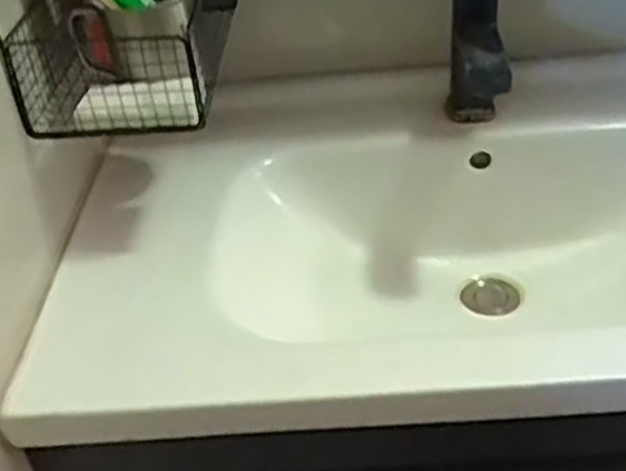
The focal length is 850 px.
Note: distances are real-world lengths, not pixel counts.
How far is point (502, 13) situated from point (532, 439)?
42.5 cm

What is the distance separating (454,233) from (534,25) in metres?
0.234

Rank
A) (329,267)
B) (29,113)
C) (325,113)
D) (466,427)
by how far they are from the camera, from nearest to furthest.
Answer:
(466,427) → (29,113) → (329,267) → (325,113)

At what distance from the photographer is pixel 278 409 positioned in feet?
2.042

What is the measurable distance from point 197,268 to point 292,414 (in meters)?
0.183

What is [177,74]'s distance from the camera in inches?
27.06

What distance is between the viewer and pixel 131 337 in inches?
30.66

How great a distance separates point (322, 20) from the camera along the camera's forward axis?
1015mm

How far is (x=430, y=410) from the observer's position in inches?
24.37

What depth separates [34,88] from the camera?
71.3 cm

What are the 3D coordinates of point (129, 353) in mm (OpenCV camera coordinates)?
(-166, 107, 783)

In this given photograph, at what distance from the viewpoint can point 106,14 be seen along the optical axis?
73.3cm

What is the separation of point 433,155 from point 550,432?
0.337 metres

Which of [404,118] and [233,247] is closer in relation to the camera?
[233,247]

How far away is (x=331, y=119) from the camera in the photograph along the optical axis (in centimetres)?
93.7

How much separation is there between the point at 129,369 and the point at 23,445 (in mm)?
151

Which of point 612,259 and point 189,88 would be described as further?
point 612,259

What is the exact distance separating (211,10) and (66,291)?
0.315 meters

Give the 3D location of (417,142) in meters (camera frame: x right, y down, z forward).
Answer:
(0.108, -0.096, 0.882)

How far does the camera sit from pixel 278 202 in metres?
0.851

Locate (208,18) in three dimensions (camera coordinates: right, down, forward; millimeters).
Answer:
(-105, -219, 863)

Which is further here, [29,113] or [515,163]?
[515,163]

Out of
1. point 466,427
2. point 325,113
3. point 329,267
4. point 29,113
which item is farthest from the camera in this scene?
point 325,113
